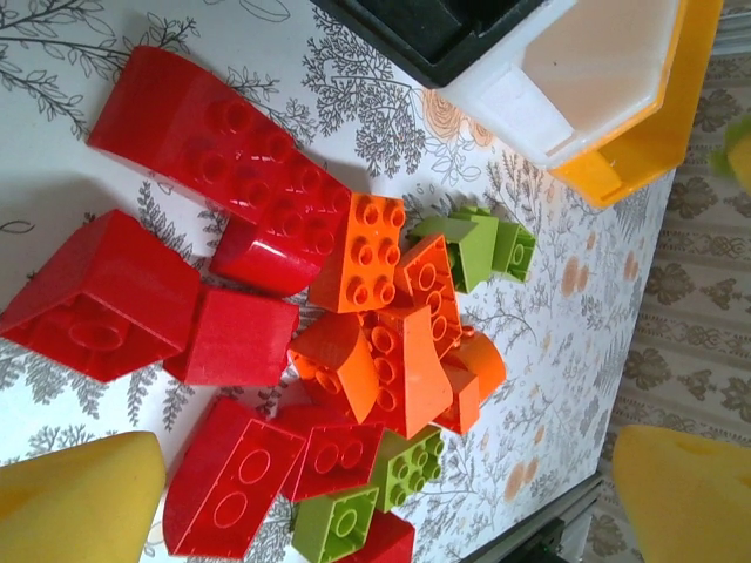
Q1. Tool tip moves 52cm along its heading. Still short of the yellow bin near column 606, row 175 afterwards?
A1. no

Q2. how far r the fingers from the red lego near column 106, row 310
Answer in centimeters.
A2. approximately 7.9cm

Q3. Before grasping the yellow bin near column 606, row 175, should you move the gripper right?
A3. yes

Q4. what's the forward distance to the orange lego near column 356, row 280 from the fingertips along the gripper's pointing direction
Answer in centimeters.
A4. approximately 9.6cm

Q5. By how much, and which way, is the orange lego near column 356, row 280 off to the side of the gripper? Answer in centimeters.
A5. left: 1.2cm

